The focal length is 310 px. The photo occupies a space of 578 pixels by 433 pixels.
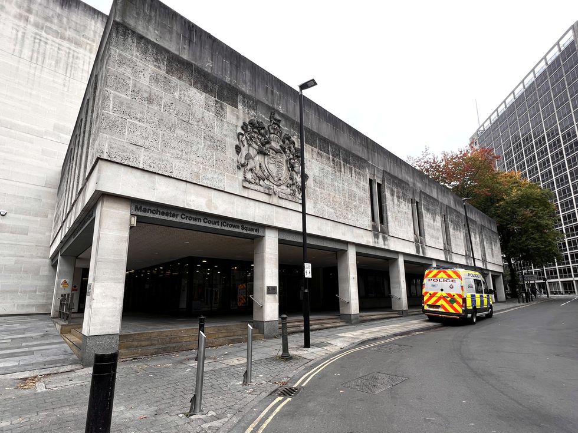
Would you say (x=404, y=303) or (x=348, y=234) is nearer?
(x=348, y=234)

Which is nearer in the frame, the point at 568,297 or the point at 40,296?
the point at 40,296

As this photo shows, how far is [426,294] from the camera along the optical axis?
698 inches

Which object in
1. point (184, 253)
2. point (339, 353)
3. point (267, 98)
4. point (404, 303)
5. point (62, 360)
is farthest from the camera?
point (404, 303)

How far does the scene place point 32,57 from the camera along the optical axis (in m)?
23.2

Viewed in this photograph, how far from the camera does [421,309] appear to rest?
2678 centimetres

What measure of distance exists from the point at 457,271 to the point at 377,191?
24.7ft

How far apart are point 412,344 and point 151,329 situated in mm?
9247

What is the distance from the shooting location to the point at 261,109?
1434cm

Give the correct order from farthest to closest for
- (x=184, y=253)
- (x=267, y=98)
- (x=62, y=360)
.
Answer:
1. (x=184, y=253)
2. (x=267, y=98)
3. (x=62, y=360)

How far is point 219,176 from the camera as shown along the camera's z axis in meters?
11.8

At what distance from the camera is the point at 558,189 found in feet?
240

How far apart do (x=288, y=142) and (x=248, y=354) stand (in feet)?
35.6

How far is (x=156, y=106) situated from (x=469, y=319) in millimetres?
17951

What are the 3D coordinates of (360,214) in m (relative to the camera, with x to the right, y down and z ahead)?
(4.41, -0.15, 19.14)

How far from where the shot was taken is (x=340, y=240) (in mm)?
17109

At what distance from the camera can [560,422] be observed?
445 cm

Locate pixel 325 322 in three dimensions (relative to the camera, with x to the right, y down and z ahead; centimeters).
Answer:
(191, 550, 1611)

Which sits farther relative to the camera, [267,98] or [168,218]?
[267,98]

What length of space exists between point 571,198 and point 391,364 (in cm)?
8660

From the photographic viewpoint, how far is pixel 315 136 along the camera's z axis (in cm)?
1741

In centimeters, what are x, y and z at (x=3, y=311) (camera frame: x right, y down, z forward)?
(-1844, 618, 2009)

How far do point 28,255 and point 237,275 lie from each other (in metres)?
15.0
